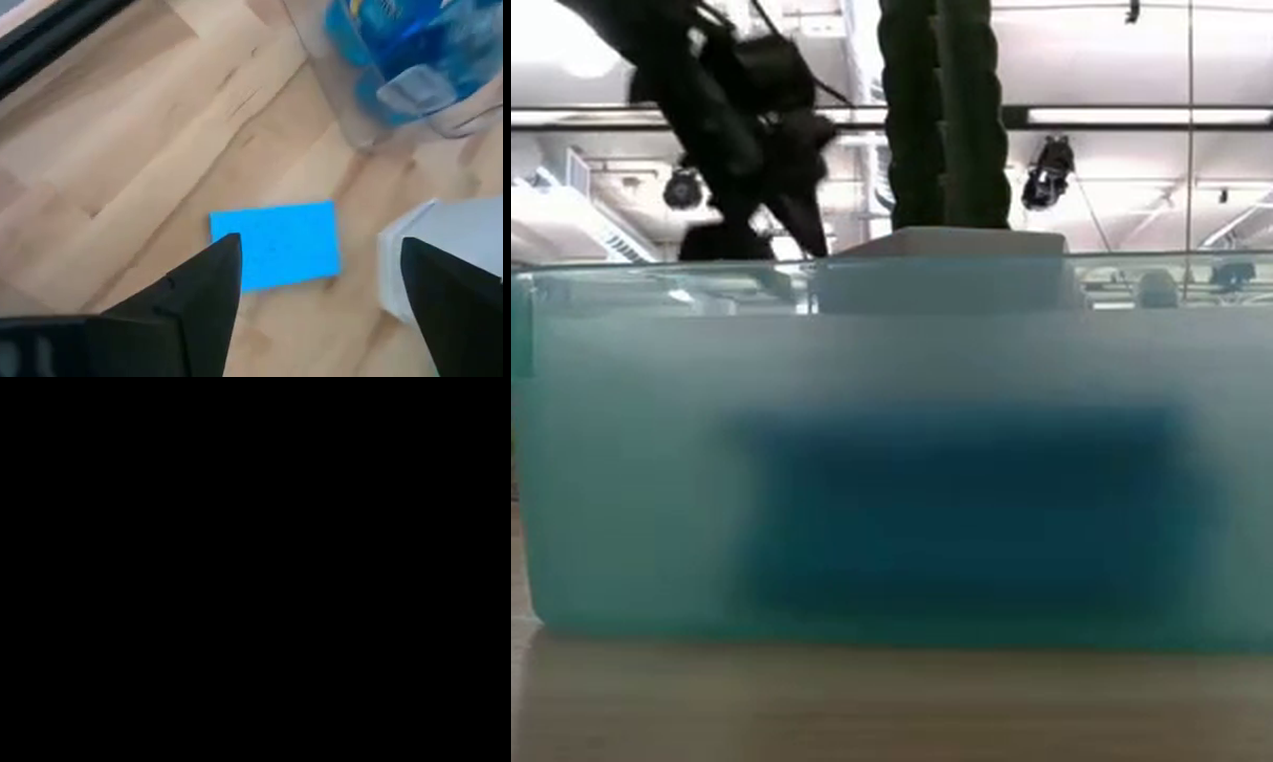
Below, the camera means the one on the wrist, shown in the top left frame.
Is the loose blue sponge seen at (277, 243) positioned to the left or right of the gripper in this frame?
Looks like left.
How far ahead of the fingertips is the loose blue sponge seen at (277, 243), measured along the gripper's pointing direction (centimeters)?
Approximately 14.9 centimeters.
